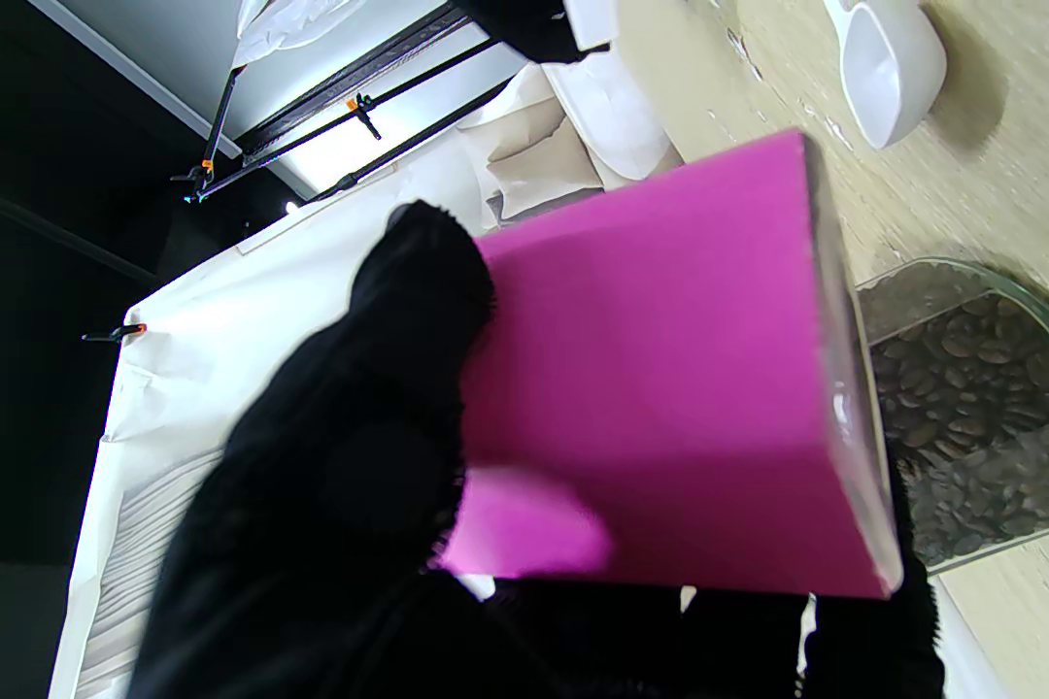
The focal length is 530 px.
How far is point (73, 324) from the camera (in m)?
2.032
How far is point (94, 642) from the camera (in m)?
0.732
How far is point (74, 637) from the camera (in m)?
0.756
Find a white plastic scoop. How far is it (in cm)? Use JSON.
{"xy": [887, 35], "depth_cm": 17.0}
